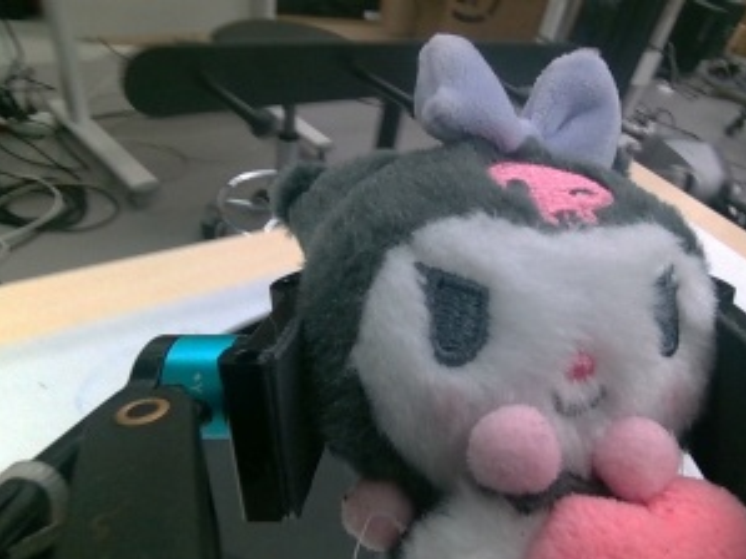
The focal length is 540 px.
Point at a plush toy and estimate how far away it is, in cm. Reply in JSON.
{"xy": [507, 290], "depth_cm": 7.1}
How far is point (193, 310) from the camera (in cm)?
35.6
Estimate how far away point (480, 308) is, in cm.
7.2
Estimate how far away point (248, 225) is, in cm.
143.2
